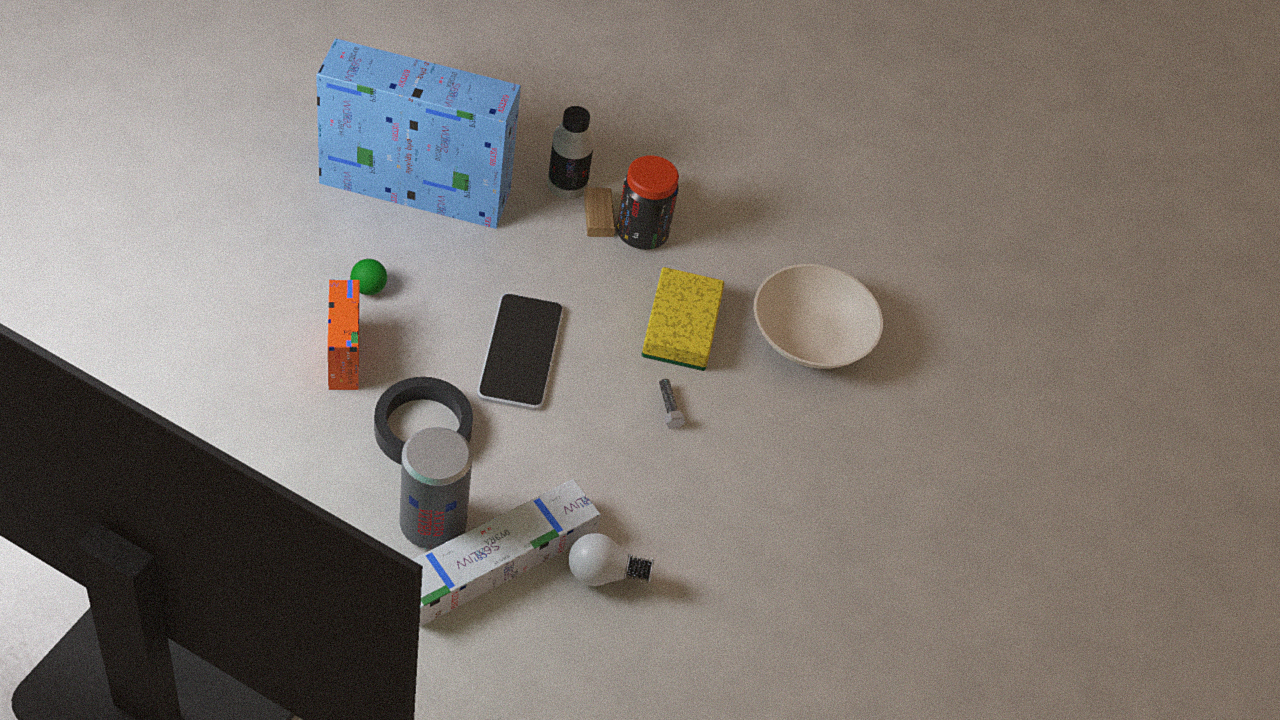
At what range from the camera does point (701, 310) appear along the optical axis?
1.92 meters

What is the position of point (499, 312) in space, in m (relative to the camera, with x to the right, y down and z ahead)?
(-0.152, -0.051, 1.916)

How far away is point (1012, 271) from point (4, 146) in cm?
115.6

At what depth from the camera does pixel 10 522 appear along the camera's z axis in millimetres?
1485

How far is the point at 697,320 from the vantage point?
191.5 centimetres

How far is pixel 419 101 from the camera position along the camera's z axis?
1872mm

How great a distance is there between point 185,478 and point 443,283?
2.348 ft

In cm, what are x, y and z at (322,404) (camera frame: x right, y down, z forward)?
(-32.7, 4.6, 182.2)

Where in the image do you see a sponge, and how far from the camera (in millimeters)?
(683, 319), 1913 millimeters

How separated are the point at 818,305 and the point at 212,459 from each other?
923 millimetres

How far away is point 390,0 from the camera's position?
221.1cm

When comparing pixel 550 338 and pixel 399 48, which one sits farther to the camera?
pixel 399 48

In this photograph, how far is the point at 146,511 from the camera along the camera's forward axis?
52.24 inches

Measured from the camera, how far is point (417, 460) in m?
1.65

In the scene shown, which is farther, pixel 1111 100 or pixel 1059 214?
pixel 1111 100

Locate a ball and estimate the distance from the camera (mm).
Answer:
[369,276], 1888 mm

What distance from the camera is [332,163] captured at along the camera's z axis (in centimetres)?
197.6

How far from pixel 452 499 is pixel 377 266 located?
34.2 centimetres

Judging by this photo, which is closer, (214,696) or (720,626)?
(214,696)
